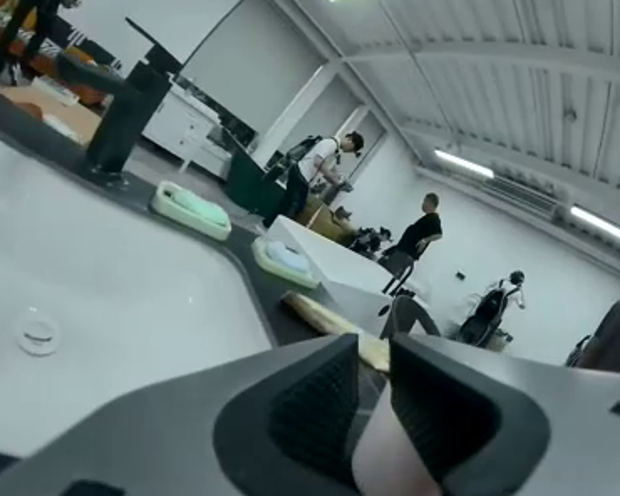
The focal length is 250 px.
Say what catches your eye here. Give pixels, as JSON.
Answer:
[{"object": "pale strip", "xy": [396, 456]}]

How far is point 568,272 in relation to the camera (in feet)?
8.512

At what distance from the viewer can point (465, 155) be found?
11.235ft

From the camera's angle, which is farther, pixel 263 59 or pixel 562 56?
pixel 263 59

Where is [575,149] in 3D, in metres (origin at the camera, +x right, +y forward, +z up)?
(2.787, 1.651, 0.983)

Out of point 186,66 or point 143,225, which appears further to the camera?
point 186,66

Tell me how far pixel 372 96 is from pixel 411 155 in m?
1.394

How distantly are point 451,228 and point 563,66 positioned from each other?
3.461 meters

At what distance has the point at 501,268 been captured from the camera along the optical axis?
3.388m

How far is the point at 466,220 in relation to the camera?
3.977 meters

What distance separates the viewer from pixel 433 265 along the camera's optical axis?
14.176ft

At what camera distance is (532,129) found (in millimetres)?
1979

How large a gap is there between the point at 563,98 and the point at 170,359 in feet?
9.602

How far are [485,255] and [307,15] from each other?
4704 mm

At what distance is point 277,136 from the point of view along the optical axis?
3.800m

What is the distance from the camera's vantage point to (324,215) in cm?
380.9

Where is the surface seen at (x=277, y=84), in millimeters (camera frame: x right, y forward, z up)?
(-574, 3358, 2394)
